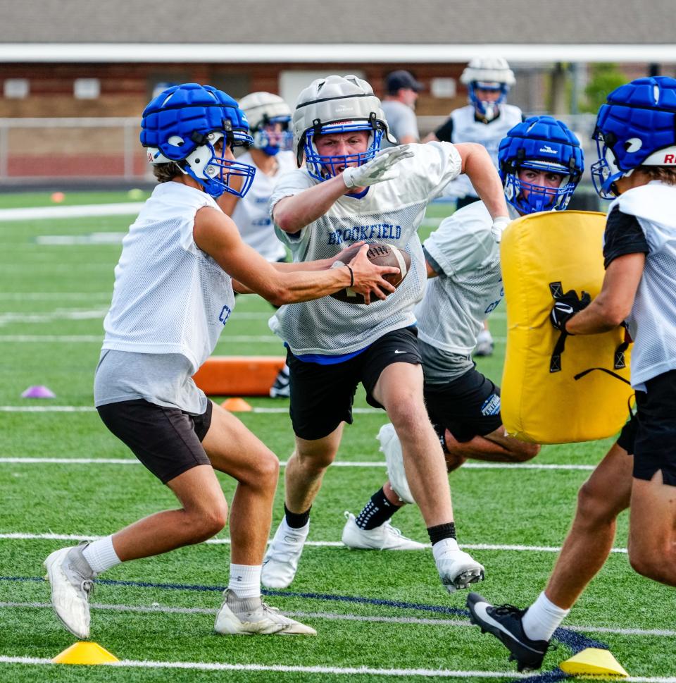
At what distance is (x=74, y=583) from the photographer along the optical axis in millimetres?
8953

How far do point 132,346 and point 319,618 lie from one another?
150 centimetres

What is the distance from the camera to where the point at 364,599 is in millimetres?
10180

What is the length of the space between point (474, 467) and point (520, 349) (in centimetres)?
675

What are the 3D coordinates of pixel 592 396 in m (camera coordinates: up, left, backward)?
(-0.19, -0.87, -8.67)

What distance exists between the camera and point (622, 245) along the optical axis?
761 centimetres

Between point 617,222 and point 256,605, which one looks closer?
point 617,222

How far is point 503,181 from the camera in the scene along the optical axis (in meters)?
10.9

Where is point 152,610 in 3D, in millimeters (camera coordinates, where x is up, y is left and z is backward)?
(-1038, 718, -9844)

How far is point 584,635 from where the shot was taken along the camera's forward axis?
30.2ft

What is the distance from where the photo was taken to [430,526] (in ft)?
30.2

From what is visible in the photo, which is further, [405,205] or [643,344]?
[405,205]

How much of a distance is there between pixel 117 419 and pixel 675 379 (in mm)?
2165

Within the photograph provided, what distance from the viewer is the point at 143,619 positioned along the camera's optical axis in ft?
31.6

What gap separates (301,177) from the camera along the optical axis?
1064cm

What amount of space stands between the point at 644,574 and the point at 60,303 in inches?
906

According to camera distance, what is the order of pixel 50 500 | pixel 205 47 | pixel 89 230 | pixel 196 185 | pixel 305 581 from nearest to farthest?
pixel 196 185
pixel 305 581
pixel 50 500
pixel 89 230
pixel 205 47

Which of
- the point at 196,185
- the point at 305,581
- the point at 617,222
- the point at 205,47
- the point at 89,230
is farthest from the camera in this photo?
the point at 205,47

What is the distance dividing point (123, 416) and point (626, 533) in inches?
155

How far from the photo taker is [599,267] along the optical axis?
27.9ft

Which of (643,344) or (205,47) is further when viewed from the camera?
(205,47)

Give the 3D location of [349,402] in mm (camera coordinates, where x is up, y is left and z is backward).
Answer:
(-255, -49, -10703)

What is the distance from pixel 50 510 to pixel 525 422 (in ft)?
15.9
